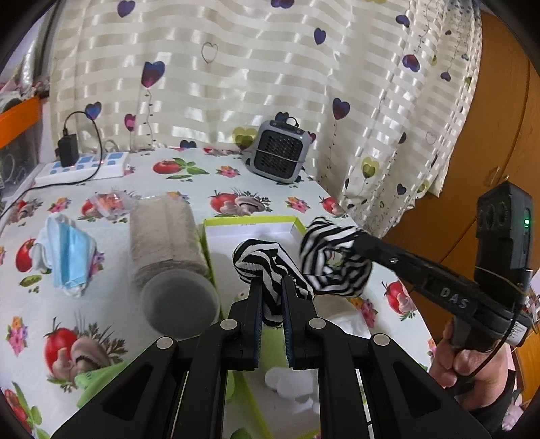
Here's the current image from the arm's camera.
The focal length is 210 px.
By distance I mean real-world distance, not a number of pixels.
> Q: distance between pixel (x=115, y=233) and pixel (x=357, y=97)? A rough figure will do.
about 22 inches
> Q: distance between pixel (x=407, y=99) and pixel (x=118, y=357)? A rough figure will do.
about 32 inches
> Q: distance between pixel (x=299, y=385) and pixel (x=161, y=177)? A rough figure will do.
about 15 inches
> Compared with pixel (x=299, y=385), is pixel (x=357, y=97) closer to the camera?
no
